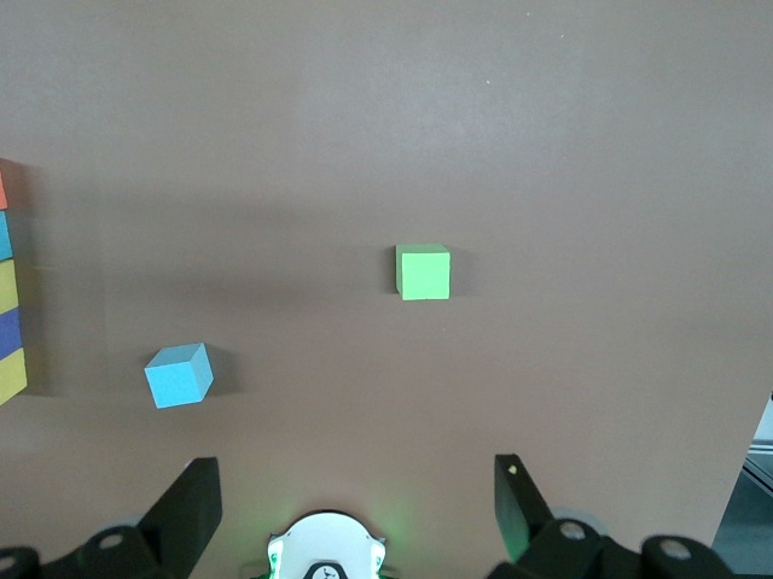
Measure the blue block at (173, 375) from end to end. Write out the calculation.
Real span: about 7.8 cm
Endpoints: (148, 380), (211, 370)
Span in the image = sqrt((211 - 148)^2 + (380 - 370)^2) = 64 px
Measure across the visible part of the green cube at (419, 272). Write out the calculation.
Real span: about 6.5 cm
Endpoints: (396, 272), (449, 272)
Span in the image = 449 - 396 = 53 px
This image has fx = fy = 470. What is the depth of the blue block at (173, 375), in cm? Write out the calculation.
Distance from the camera = focal length * real span / span in the image = 470 * 7.8 / 64 = 57.3 cm
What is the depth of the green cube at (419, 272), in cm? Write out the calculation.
Distance from the camera = focal length * real span / span in the image = 470 * 6.5 / 53 = 57.6 cm
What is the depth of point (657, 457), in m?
0.750
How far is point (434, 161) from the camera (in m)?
0.590
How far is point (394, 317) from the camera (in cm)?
64.9
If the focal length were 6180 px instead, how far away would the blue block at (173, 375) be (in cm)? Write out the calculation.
Distance from the camera = focal length * real span / span in the image = 6180 * 7.8 / 64 = 753.2 cm
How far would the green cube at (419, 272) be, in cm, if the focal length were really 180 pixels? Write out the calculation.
Distance from the camera = focal length * real span / span in the image = 180 * 6.5 / 53 = 22.1 cm
